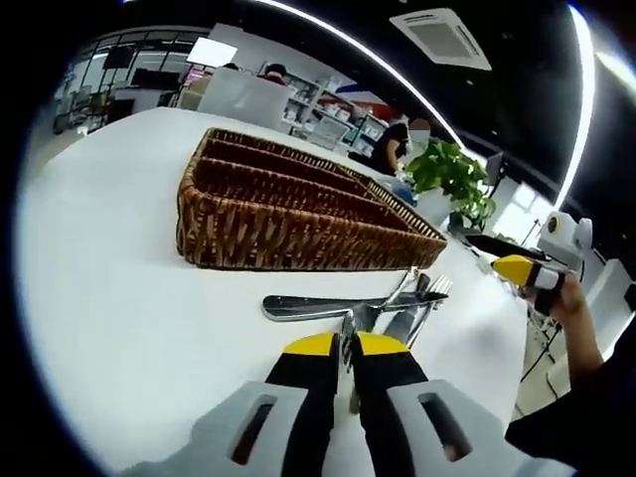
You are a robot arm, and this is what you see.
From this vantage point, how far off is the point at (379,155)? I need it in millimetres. Its depth is about 1528 mm.
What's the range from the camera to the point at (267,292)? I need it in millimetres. It's roughly 136 mm from the lens.
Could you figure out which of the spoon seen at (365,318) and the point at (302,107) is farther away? The point at (302,107) is further away.
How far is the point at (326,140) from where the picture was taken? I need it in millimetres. Somewhere near 2264 mm.
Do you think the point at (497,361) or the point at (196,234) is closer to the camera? The point at (196,234) is nearer.
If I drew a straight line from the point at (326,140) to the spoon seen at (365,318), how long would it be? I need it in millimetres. Around 2479 mm, point to point.
